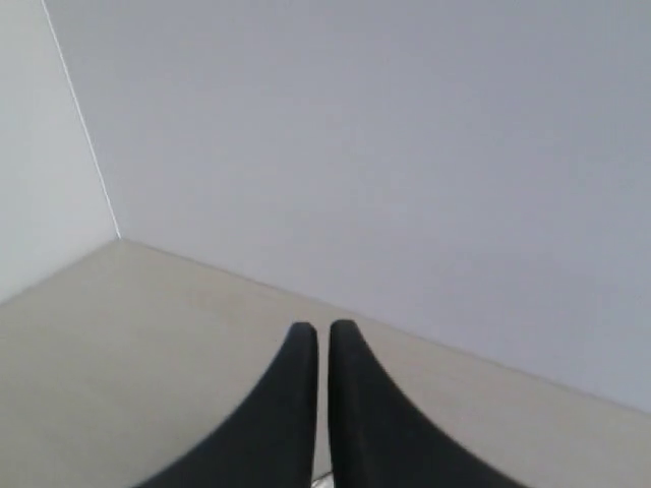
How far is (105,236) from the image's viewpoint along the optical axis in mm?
1034

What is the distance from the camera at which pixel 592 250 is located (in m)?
0.544

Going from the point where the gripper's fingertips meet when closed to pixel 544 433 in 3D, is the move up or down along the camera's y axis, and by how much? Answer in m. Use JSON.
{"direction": "down", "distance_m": 0.226}

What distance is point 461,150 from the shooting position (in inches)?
22.10

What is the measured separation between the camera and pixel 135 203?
3.186 ft

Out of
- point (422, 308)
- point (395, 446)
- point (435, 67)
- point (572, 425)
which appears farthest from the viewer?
point (422, 308)

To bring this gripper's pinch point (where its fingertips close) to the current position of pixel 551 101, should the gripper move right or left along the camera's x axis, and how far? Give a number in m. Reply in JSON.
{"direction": "right", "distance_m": 0.219}

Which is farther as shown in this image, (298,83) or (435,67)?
(298,83)

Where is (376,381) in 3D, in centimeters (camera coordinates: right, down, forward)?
(0.9, 2.8, 8.8)

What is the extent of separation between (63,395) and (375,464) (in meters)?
0.765

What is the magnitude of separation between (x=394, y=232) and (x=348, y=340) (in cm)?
57.7

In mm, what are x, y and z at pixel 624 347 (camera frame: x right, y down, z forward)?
(345, 143, 582)

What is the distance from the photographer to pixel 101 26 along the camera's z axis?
29.98 inches

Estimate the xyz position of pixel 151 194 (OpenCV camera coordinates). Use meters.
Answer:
(-0.319, -0.052, 0.927)

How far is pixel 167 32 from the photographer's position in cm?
69.8

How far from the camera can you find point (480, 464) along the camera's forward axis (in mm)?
65

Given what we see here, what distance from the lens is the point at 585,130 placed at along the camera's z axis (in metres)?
0.483

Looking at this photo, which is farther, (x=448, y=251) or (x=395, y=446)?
(x=448, y=251)

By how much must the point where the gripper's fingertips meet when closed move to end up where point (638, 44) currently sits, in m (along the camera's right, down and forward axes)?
(0.265, -0.182, 0.305)

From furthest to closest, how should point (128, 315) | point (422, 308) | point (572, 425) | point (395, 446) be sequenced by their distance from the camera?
point (128, 315)
point (422, 308)
point (572, 425)
point (395, 446)

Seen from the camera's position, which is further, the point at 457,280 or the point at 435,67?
the point at 457,280

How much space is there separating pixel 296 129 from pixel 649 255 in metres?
0.428

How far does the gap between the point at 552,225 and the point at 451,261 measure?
139 millimetres

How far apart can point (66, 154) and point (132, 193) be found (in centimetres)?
13.0

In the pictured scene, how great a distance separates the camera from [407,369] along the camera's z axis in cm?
73.2

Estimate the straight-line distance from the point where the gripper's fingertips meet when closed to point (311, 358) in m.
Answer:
0.024

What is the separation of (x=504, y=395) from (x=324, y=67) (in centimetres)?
48.6
